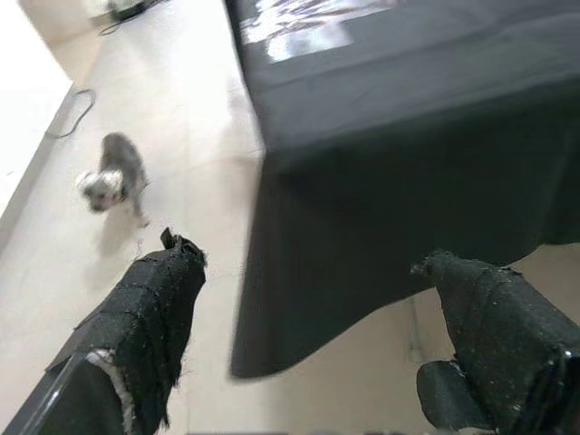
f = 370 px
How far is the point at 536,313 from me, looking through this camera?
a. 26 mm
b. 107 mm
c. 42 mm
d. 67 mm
d
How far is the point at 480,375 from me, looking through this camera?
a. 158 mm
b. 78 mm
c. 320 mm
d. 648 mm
b
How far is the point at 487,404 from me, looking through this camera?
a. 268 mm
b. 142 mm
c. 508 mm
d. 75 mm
d
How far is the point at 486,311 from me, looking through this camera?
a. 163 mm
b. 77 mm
b
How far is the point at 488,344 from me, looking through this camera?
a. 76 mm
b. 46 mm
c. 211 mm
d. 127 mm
a
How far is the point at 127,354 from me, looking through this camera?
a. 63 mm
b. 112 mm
a
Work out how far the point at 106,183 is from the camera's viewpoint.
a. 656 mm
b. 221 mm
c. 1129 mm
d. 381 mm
c
